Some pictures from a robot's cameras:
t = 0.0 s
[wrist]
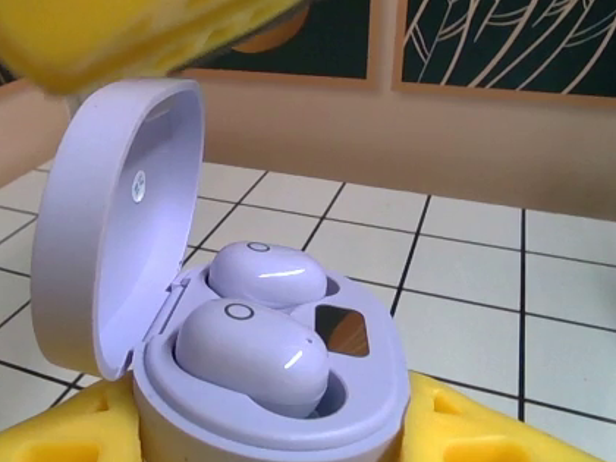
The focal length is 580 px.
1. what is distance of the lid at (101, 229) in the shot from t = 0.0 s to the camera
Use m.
~0.06 m
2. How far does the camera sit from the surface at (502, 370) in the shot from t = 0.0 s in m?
~0.44 m
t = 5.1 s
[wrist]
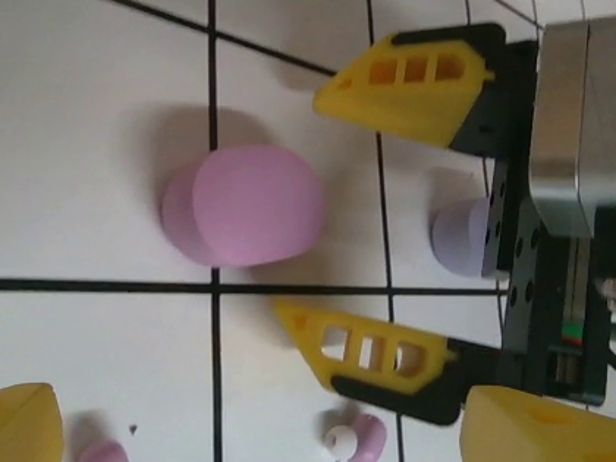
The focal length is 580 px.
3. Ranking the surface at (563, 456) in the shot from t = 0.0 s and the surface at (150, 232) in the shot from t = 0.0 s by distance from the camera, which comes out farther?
the surface at (150, 232) in the shot from t = 0.0 s
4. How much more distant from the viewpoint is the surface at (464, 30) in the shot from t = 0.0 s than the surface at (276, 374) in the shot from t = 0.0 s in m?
~0.58 m
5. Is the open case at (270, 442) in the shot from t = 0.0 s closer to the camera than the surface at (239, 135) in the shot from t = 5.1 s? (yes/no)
yes
